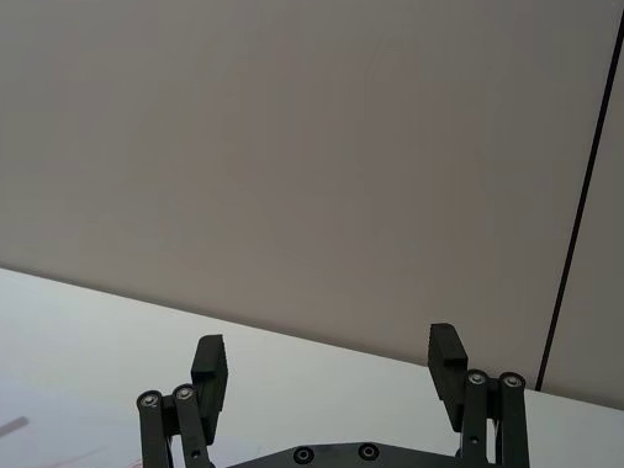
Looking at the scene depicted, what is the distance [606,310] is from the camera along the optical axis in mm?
407

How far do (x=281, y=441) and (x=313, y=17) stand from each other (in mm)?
328

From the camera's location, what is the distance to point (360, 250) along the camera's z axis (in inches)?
17.63

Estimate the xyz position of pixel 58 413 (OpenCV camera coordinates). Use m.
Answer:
(-0.199, 0.141, 0.383)

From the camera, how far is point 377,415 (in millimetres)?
391

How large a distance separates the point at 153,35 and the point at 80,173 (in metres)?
0.17

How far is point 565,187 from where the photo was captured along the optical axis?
1.230 ft

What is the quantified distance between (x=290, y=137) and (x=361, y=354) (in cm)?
21.1

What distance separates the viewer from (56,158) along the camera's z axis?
51.3 cm

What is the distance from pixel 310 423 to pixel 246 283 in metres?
0.16

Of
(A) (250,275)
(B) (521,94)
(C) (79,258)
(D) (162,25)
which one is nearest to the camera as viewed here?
(B) (521,94)

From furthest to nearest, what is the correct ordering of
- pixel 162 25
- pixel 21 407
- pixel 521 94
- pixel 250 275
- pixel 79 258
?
pixel 79 258, pixel 250 275, pixel 162 25, pixel 21 407, pixel 521 94

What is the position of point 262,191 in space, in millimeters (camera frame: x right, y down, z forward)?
(-47, -40, 455)

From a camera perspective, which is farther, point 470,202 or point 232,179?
point 232,179

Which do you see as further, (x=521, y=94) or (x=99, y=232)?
(x=99, y=232)

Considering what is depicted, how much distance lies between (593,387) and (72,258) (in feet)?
1.81

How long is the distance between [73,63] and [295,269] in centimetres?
29.6

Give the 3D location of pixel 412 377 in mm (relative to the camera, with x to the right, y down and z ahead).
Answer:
(88, 126, 427)

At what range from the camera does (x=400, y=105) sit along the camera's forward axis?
38.9 centimetres

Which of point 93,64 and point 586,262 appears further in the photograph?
point 93,64

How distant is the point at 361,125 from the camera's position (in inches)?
16.01

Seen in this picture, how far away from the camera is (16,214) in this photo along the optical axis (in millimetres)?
557

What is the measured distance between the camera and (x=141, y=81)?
0.46 meters
